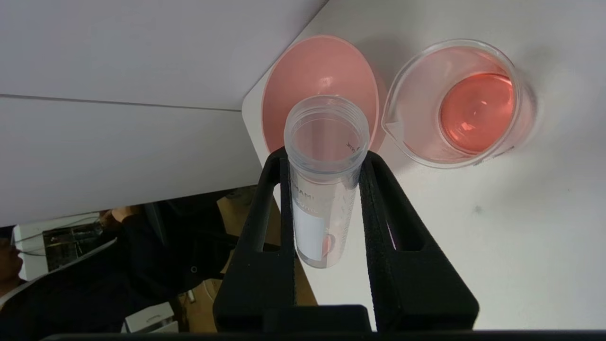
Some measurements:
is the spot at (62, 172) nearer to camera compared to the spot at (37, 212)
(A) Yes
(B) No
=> A
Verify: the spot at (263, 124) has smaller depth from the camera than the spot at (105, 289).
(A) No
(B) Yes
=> B
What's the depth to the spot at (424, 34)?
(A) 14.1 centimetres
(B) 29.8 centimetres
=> B
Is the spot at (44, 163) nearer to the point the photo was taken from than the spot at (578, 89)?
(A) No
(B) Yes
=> A
